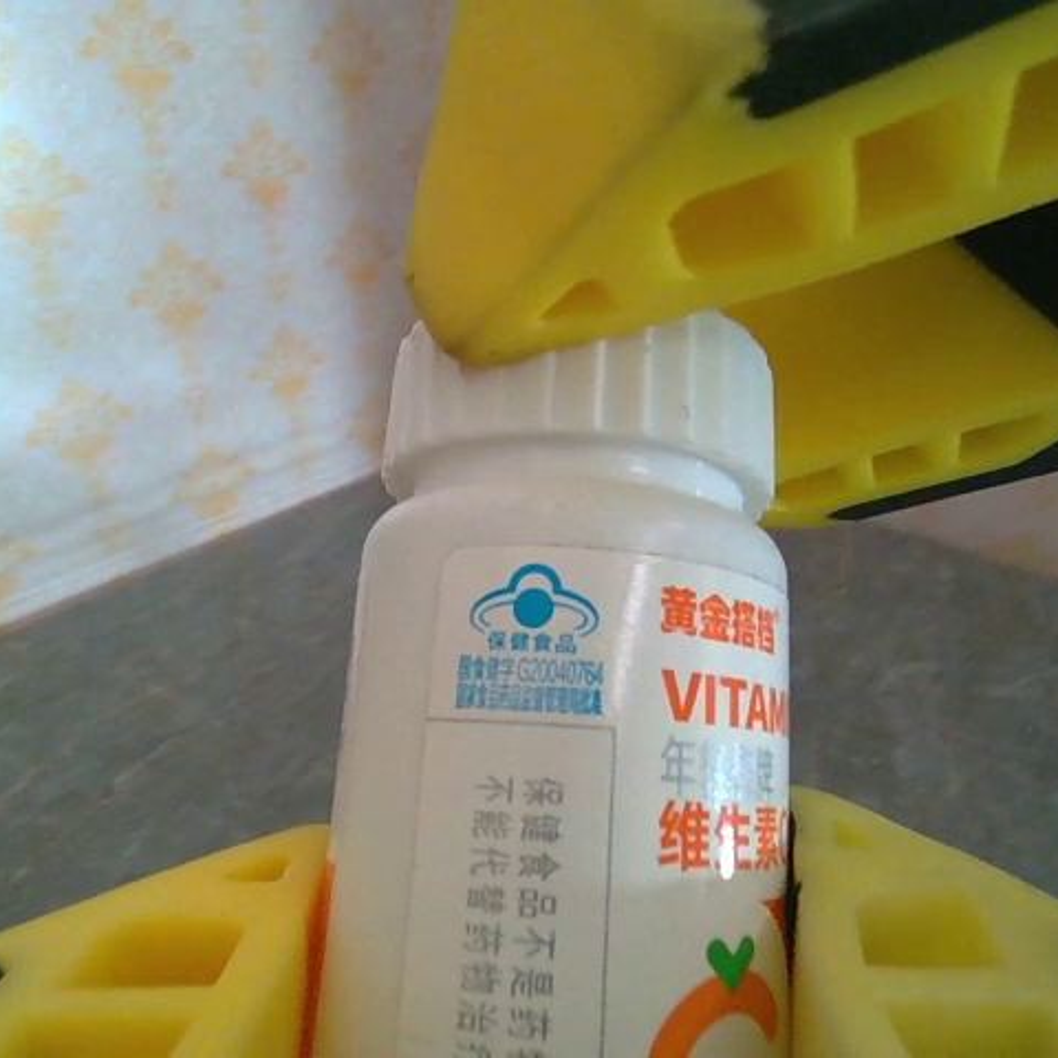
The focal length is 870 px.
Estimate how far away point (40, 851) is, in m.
0.344
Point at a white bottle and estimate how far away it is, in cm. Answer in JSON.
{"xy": [563, 821], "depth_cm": 6.1}
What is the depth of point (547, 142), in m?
0.065
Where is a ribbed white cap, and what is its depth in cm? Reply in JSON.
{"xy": [684, 384], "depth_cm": 7.5}
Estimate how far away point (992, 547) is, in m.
0.629
